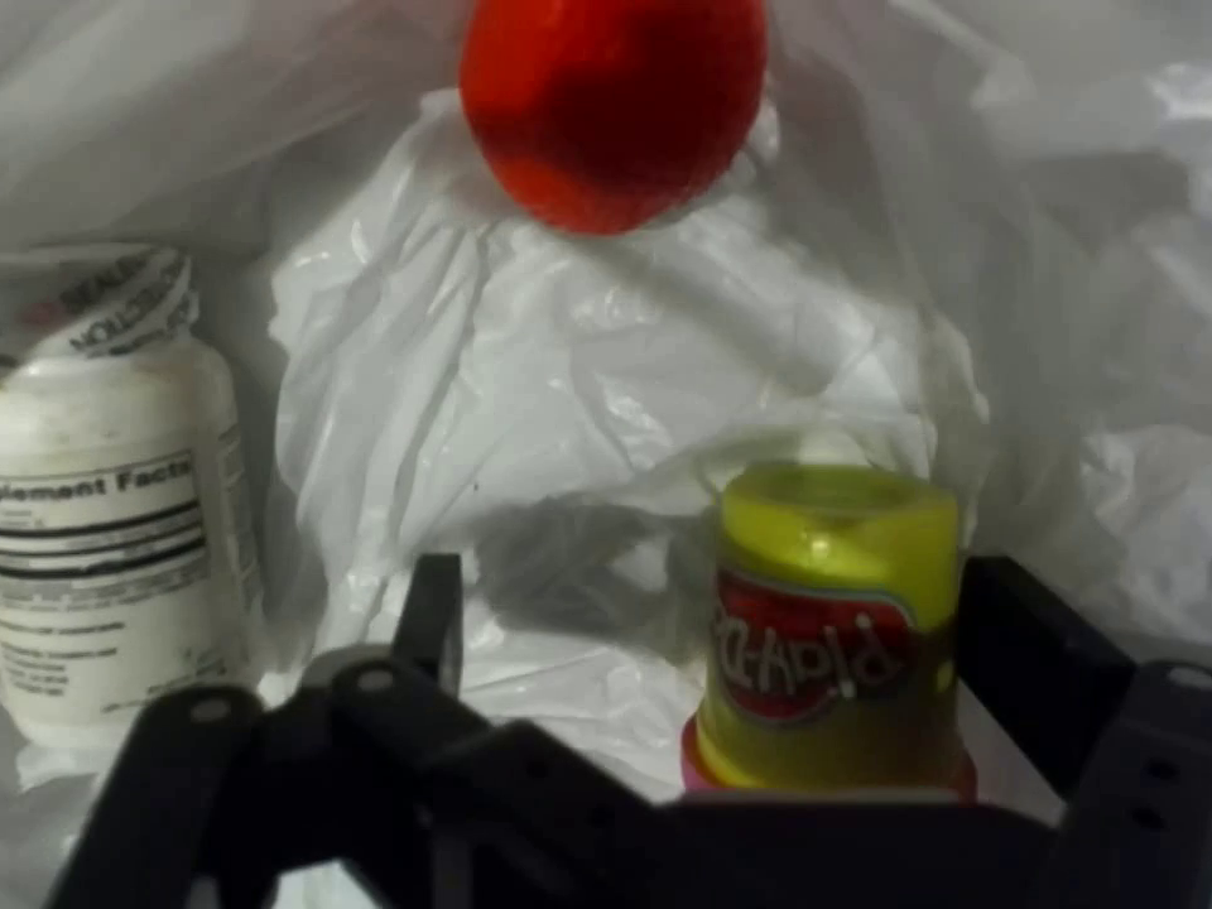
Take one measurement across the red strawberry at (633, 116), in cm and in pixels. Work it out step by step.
True span ≈ 4.1 cm
Opposite edges: (466, 116), (755, 116)
Span in the image = 755 - 466 = 289 px
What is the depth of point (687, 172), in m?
0.129
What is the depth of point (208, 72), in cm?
12.3
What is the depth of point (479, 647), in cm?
19.2
